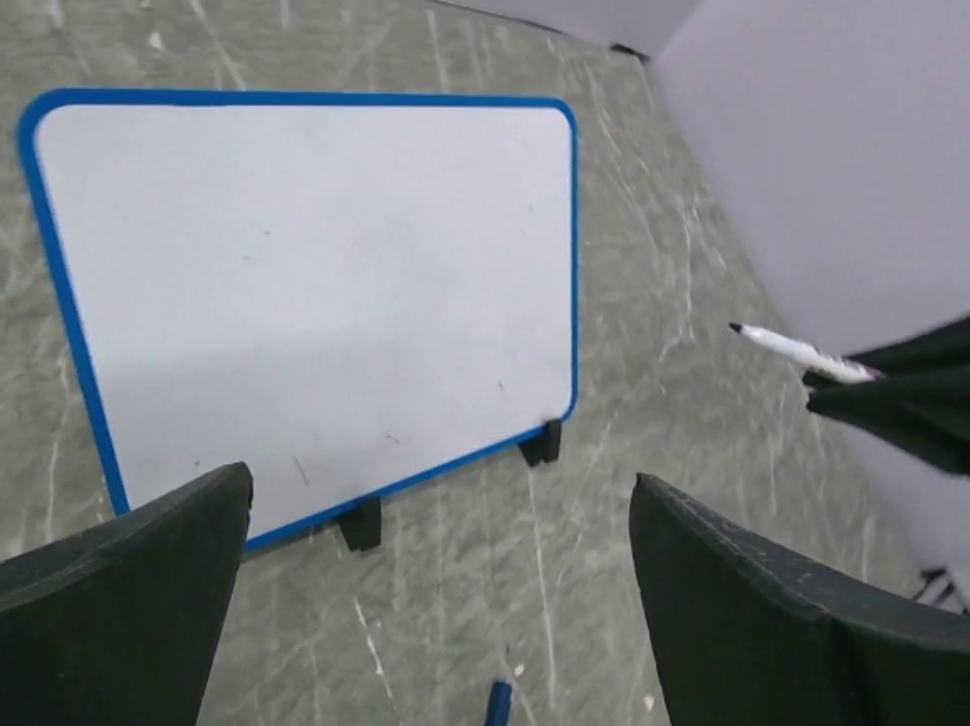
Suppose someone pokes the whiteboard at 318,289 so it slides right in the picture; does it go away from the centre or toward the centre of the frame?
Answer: toward the centre
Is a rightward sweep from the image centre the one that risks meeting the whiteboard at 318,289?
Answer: no
